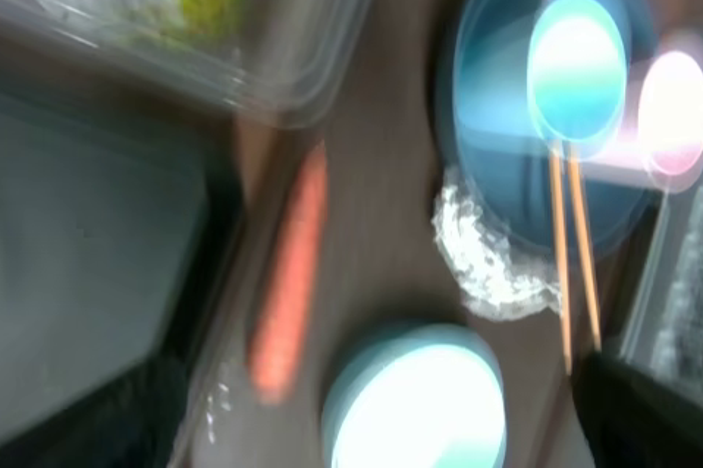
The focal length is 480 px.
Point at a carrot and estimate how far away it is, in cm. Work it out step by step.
Position in the image: (278, 341)
Edges: (273, 268), (313, 278)
Span in the image = √((313 - 273)² + (278 - 268)²) = 41 px
Real span ≈ 2.2 cm
Distance from the camera = focal length × real span / span in the image = 480 × 2.2 / 41 = 25.8 cm
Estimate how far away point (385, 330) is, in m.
0.309
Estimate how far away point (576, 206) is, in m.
0.316
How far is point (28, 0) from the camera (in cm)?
20.4
